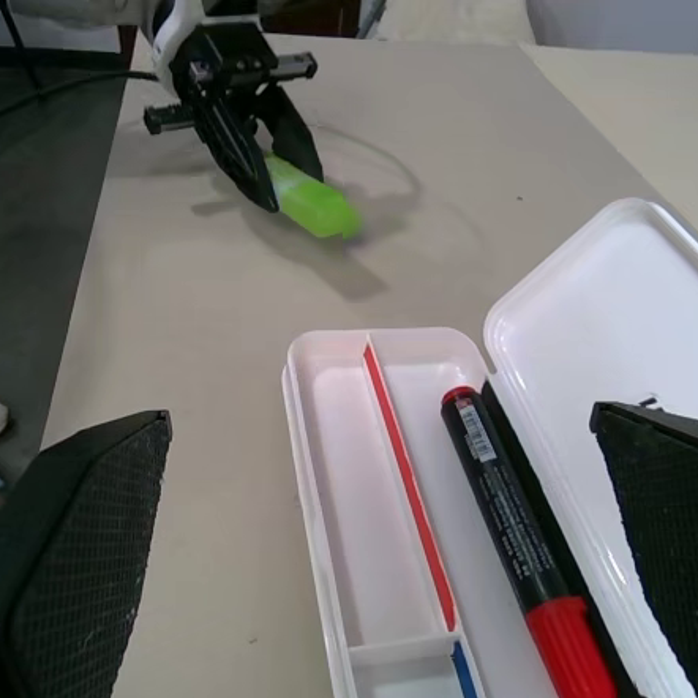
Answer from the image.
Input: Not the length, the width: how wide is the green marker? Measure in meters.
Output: Roughly 0.024 metres
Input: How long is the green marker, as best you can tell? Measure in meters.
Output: Roughly 0.054 metres
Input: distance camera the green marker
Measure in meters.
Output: Roughly 0.317 metres
